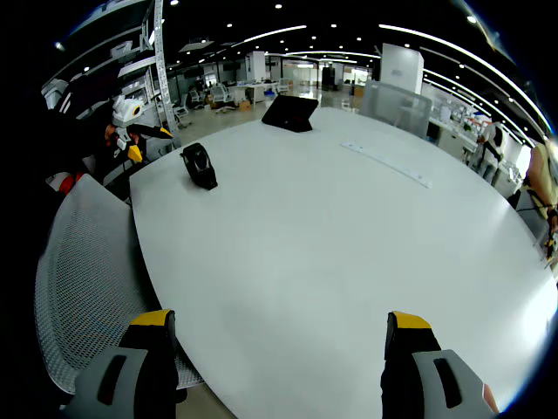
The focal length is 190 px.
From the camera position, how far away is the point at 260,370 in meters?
0.145

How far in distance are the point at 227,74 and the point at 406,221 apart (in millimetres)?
6423

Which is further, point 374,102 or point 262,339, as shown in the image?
point 374,102

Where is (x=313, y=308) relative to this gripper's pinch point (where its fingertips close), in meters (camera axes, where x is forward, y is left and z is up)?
(0.068, -0.033, -0.038)

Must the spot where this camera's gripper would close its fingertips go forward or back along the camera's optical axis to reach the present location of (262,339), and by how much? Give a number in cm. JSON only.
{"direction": "forward", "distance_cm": 4.5}

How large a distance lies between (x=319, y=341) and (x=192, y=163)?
39.5 centimetres

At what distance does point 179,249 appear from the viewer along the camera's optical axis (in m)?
0.266

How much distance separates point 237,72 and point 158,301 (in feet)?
21.061

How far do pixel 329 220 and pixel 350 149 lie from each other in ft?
0.991

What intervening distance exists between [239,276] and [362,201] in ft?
0.811

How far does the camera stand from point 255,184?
368 millimetres

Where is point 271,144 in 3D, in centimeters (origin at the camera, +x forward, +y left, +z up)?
(50.7, 2.7, 22.5)

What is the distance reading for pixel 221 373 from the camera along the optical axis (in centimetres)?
14.1

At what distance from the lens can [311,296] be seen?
204mm

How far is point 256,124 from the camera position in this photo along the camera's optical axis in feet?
2.209

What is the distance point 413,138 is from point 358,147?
1.368 feet

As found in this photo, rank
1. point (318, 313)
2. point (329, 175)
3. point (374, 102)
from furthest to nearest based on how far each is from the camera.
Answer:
point (374, 102), point (329, 175), point (318, 313)

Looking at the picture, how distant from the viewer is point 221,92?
3588mm

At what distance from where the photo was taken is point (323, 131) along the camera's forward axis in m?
0.582

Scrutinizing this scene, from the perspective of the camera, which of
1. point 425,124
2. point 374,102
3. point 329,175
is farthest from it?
point 374,102

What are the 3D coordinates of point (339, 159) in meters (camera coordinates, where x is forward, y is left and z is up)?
(0.431, -0.147, 0.156)

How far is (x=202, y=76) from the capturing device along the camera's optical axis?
158.31 inches

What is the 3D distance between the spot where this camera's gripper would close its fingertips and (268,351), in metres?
0.085

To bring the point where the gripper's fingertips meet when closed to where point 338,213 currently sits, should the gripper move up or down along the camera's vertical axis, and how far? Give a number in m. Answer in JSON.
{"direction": "up", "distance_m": 0.075}

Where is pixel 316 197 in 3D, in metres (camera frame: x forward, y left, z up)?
(0.327, -0.063, 0.043)

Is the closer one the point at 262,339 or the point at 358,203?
the point at 262,339
